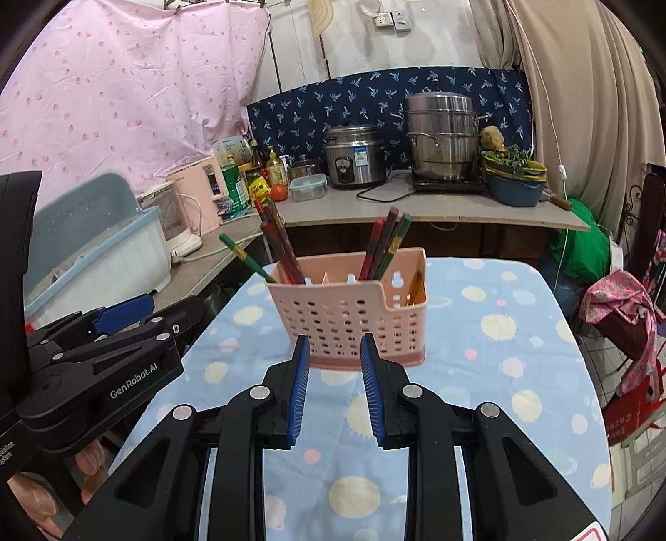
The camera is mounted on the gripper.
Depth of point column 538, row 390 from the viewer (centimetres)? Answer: approximately 23.2 centimetres
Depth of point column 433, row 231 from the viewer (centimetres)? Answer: approximately 78.1 centimetres
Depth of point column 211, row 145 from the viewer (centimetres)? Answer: approximately 101.8 centimetres
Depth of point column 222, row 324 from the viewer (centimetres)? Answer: approximately 47.8 centimetres
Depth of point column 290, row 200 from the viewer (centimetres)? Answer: approximately 100.3 centimetres
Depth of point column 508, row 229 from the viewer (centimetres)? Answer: approximately 70.8 centimetres
